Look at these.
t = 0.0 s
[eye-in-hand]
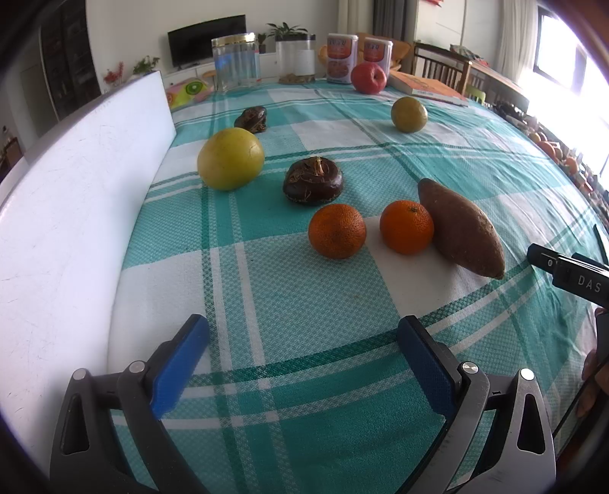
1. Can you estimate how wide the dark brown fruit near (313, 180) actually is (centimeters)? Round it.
Approx. 4 centimetres.
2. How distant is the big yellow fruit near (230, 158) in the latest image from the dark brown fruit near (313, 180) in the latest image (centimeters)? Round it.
Approx. 6 centimetres.
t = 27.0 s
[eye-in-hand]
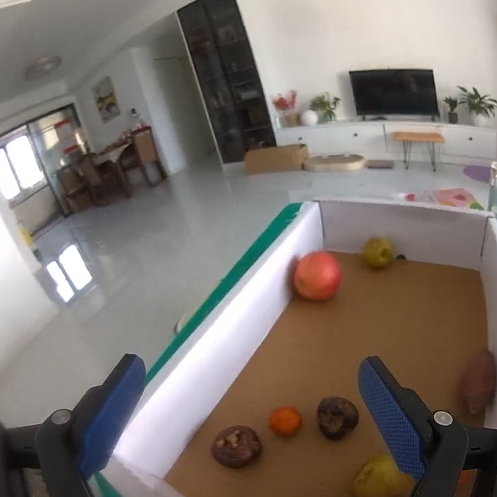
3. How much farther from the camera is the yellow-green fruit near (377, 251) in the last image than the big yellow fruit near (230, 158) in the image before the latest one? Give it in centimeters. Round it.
25 centimetres.
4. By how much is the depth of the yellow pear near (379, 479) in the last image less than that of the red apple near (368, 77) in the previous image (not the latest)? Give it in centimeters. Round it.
16 centimetres.
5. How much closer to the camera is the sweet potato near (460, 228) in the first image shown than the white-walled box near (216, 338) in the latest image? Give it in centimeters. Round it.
17 centimetres.
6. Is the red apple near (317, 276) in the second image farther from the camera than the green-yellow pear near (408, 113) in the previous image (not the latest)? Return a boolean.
True
